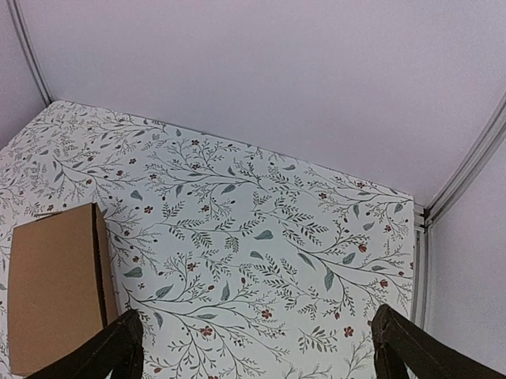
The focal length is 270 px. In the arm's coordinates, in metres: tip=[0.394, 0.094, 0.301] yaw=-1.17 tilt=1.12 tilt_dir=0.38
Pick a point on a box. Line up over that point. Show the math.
Box: pixel (62, 302)
Where the gripper would land: (248, 361)
Offset right in the image: about -0.264 m
Offset up in the image: about 0.046 m
Image right, in the arm's axes = (cos(yaw), sin(yaw)) = (cos(-1.17), sin(-1.17)) = (0.390, -0.921)
Image up, in the arm's axes = (-sin(yaw), cos(yaw)) = (0.921, 0.390)
Move = offset right * image right + offset up * image up = -0.264 * (0.390, -0.921) + 0.046 * (0.921, 0.390) = (-0.061, 0.261) m
New position = tip + move = (0.394, 0.094) + (-0.061, 0.261) = (0.333, 0.355) m
Distance to move = sqrt((-0.061)^2 + 0.261^2) = 0.268 m
Lined up before the move (within 0.02 m)? 0.268 >= 0.02, so no
